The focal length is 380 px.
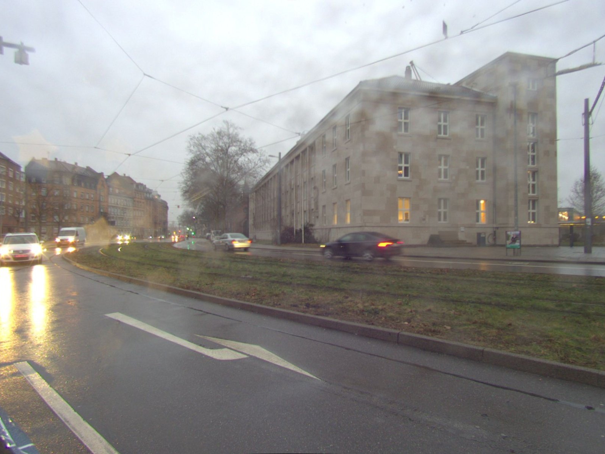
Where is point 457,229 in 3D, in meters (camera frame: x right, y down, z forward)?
(12.71, 0.16, 31.26)

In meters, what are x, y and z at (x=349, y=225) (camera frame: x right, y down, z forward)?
(3.87, -0.15, 31.41)

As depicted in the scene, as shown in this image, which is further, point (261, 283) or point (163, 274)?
point (163, 274)

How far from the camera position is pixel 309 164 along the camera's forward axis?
44.1 meters

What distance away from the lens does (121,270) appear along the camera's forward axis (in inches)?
562

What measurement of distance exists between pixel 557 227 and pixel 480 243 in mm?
7188

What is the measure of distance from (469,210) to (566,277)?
69.6 feet

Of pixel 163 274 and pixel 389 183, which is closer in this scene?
pixel 163 274

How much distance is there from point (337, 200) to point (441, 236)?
9.29 m

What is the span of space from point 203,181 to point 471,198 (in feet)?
105

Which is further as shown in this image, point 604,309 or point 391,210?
point 391,210

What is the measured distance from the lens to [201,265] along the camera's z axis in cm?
1668

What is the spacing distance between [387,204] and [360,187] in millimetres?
2445

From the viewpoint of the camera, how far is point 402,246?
17850 millimetres

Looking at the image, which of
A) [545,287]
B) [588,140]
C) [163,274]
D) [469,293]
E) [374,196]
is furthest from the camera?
[374,196]

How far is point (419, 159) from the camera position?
30.5 meters

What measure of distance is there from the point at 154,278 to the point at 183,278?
0.86 meters

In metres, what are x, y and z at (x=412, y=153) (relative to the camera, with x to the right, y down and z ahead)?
(8.77, -5.71, 30.38)

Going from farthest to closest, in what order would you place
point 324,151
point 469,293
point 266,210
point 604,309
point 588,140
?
point 266,210
point 324,151
point 588,140
point 469,293
point 604,309

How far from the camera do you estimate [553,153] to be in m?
32.1

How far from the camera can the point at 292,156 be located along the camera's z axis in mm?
51770

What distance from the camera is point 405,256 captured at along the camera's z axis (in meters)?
17.7

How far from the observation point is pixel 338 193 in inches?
1351
